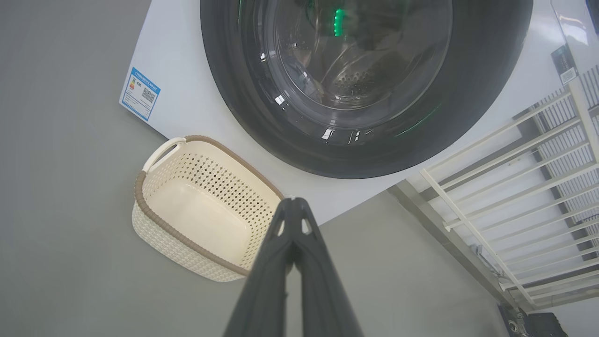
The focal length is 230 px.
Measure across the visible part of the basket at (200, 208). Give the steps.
True span ≈ 25.4 cm
Edge pixels: (174, 261), (230, 150)
Span in pixels = √((230 − 174)² + (261 − 150)²) = 124 px
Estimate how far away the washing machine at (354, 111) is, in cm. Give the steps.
True span ≈ 80.8 cm
Edge pixels: (131, 111), (520, 111)
Span in pixels = 520 − 131 = 389 px
Depth = focal length × true span ÷ span in pixels = 230 × 80.8 ÷ 389 = 47.8 cm
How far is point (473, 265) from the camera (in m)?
1.835
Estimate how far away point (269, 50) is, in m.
0.417
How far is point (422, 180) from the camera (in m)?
1.764
